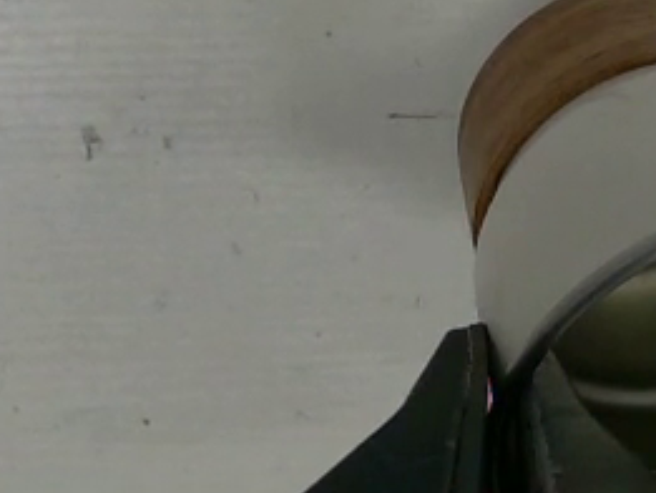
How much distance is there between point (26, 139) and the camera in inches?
8.00

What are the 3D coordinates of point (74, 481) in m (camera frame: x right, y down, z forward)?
(-0.057, 0.054, 0.242)

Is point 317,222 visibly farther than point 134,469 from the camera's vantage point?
No

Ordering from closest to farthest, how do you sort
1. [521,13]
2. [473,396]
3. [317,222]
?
[473,396], [521,13], [317,222]

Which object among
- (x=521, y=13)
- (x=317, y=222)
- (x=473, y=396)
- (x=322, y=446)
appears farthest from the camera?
(x=322, y=446)

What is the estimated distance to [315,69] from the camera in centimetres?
19.5

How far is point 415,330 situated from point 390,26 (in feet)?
0.229

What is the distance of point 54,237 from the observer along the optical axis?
8.39 inches

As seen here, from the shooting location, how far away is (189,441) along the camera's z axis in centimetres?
23.7

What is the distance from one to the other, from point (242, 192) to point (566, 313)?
0.102m

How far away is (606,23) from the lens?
162mm

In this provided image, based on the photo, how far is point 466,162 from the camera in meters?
0.181

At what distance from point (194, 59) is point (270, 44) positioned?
15 millimetres

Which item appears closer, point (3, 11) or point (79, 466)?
point (3, 11)

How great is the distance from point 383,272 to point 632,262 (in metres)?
0.105

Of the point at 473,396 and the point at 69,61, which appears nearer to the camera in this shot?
the point at 473,396

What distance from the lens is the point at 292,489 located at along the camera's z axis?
0.244 meters

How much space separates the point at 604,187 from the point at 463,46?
73 mm

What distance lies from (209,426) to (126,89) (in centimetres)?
8.1

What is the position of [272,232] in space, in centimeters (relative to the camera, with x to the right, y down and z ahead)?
(-1.1, -0.3, 21.2)

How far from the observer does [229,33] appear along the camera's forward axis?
0.631ft

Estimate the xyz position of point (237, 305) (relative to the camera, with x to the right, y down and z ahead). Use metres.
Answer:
(-0.019, 0.013, 0.220)

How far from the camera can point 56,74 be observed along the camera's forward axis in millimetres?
197
